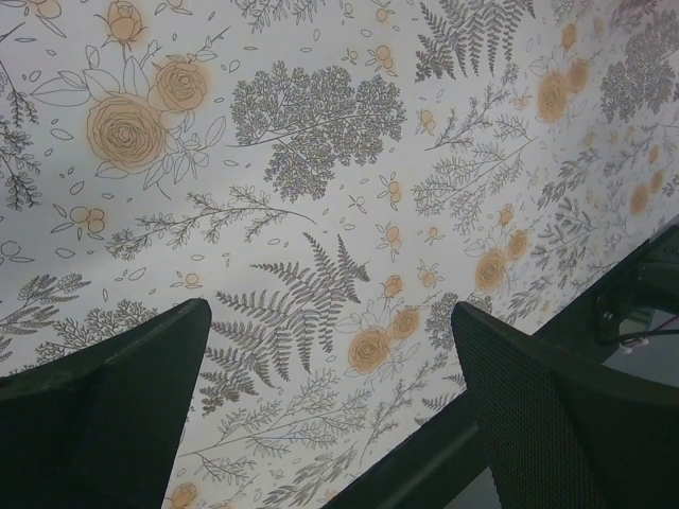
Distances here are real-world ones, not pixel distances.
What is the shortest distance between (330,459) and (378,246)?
0.617 ft

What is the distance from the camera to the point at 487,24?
1.085ft

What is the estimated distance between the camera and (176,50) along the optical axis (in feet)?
0.754

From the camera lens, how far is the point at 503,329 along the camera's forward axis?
0.112 metres

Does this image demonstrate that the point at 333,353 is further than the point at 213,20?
Yes

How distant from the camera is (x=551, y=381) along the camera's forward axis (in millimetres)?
81

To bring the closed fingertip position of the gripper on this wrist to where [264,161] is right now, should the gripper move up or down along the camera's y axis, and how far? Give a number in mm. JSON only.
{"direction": "up", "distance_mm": 80}

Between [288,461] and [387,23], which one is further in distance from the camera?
[288,461]

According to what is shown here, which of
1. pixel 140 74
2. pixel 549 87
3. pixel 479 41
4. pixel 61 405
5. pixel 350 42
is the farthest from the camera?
pixel 549 87

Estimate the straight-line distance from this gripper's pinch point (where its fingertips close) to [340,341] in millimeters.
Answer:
189

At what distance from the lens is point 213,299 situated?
0.273 m

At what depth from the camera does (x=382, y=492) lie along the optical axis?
0.397 meters

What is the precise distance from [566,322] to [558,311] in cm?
2.5

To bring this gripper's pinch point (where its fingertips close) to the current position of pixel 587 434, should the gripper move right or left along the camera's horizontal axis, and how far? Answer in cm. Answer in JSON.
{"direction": "right", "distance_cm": 4.5}

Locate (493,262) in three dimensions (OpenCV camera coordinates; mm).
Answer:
(156, 4, 399)

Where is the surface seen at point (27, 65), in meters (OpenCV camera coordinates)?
(-0.148, -0.094, 0.200)

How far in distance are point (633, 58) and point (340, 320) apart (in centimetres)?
42.1

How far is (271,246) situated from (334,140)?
3.38 inches

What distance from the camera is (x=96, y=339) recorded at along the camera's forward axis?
244 mm

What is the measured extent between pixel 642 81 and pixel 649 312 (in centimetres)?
28.8

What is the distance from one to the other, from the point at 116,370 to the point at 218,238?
183 millimetres

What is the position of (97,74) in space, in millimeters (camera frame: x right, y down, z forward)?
(-122, -96, 215)

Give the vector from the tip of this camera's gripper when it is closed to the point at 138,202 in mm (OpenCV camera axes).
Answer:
(-109, -50, 89)

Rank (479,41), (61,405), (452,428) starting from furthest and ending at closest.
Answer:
(452,428), (479,41), (61,405)

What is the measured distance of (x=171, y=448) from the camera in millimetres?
117

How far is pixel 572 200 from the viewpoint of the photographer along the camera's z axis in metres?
0.439

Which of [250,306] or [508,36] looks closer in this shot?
[250,306]
